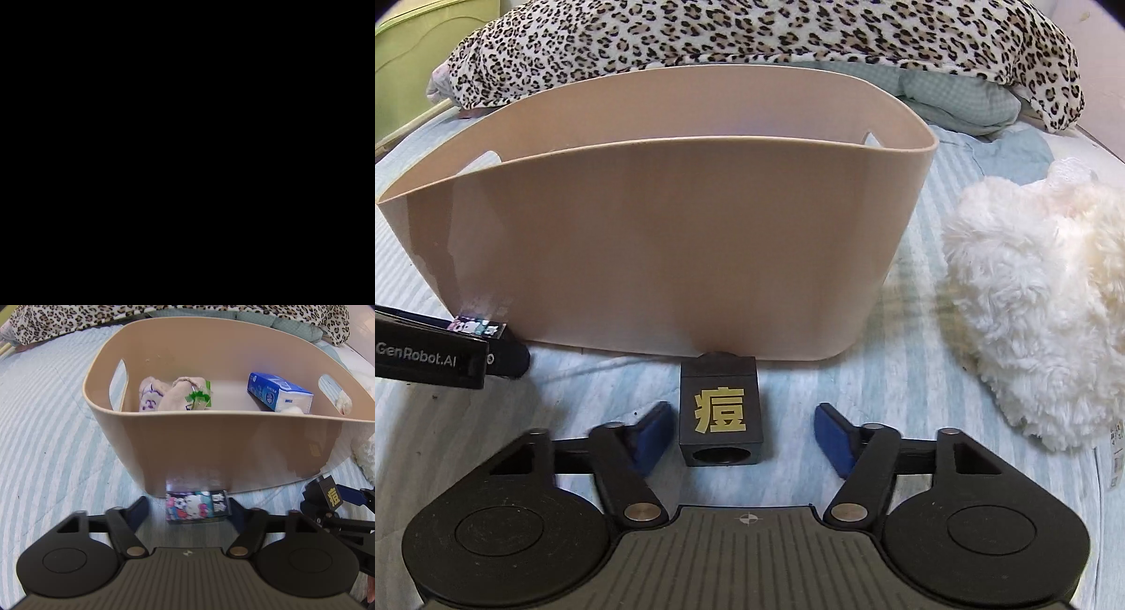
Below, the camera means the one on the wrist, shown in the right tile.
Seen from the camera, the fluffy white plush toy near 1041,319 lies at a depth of 119 mm.
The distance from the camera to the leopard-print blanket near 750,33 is 417 mm.
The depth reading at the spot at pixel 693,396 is 137 mm.
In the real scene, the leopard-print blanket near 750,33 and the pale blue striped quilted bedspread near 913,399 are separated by 579 mm, point to point.
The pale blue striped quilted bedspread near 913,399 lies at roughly 165 mm from the camera.
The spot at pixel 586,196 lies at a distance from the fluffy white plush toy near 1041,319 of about 190 mm.
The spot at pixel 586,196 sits 96 mm from the camera.
